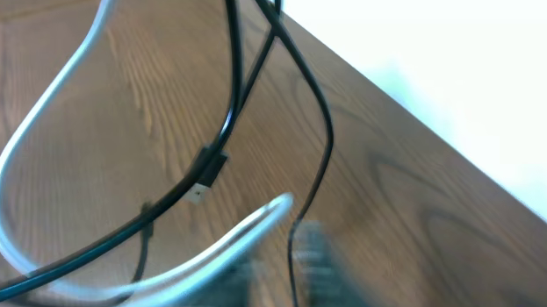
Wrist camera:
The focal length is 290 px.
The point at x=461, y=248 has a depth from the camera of 31.0cm.
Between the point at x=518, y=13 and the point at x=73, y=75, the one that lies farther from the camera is the point at x=73, y=75.
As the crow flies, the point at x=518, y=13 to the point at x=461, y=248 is 24.0cm.
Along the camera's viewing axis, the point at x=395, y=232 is 32.3cm out.
